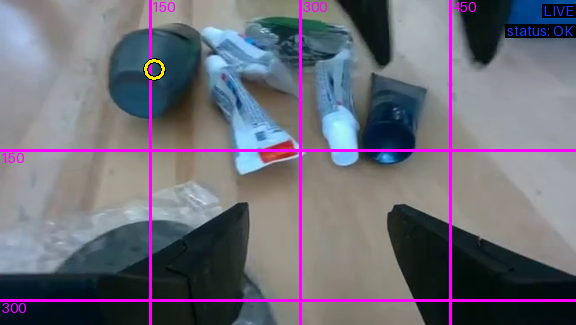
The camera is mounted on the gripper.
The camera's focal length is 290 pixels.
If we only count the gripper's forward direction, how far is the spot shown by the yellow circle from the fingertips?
around 67 millimeters
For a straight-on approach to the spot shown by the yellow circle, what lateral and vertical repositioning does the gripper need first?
82 millimeters to the left, 49 millimeters up
